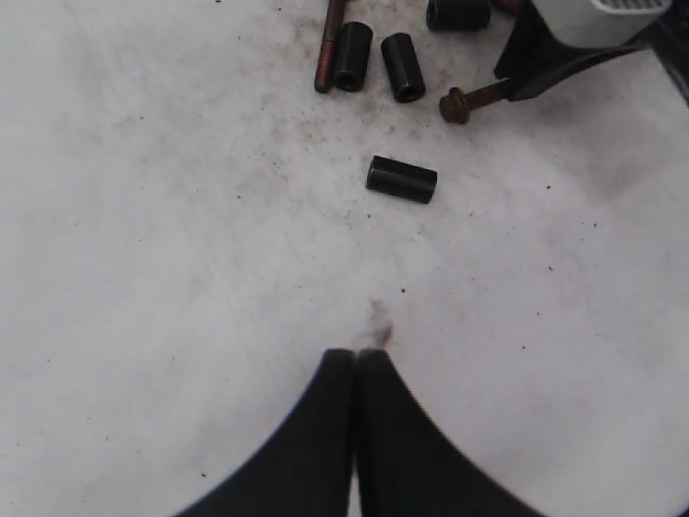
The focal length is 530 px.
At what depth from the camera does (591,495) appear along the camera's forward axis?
24.2 centimetres

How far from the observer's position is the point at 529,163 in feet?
0.97

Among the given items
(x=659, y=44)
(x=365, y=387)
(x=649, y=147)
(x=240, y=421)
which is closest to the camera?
(x=365, y=387)

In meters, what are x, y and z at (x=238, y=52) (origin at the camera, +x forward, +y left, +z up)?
(0.295, 0.059, 0.101)

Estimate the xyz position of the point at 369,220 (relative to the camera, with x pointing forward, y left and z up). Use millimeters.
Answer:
(272, -12, 8)

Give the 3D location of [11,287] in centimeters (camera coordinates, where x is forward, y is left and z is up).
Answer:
(24.0, 14.9, -2.3)

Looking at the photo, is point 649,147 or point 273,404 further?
point 649,147

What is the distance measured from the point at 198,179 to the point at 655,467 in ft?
0.85

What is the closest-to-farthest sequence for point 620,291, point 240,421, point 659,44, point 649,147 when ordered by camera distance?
point 659,44 < point 240,421 < point 620,291 < point 649,147

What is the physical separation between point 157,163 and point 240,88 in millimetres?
60

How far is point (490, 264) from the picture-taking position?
27.3 cm

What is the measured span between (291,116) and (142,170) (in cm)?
8.1

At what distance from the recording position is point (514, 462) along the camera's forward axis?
243 mm

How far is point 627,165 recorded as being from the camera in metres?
0.30

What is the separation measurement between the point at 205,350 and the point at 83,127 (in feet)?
0.42

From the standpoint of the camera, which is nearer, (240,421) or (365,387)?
(365,387)

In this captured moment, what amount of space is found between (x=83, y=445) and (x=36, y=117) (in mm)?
159

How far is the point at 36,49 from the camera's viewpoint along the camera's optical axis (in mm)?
280

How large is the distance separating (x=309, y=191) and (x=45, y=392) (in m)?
0.15

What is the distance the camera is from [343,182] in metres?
0.28

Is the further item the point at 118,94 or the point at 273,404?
the point at 118,94

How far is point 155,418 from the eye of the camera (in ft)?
0.75

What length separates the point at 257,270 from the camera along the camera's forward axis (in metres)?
0.26
